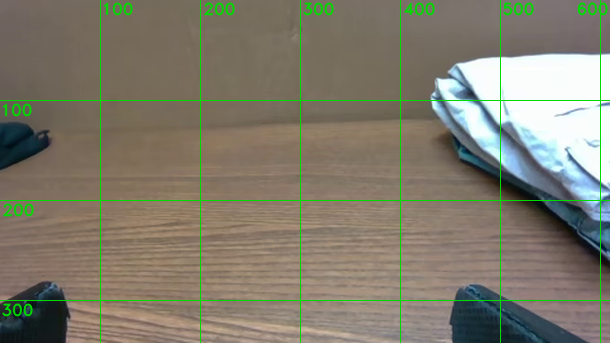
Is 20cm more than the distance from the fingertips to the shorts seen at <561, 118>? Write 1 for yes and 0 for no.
0
